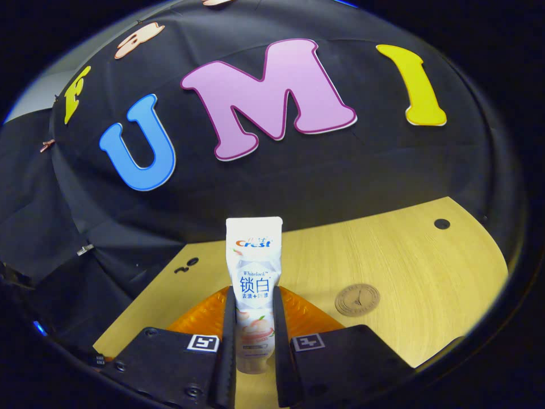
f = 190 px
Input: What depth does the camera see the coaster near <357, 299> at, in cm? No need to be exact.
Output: 28 cm.
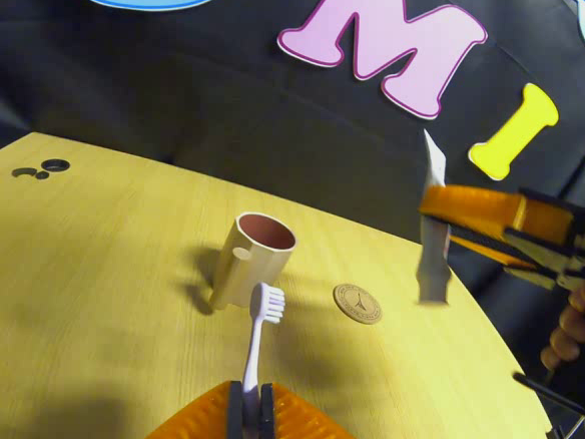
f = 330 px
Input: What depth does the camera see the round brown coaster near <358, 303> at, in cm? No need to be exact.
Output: 48 cm.
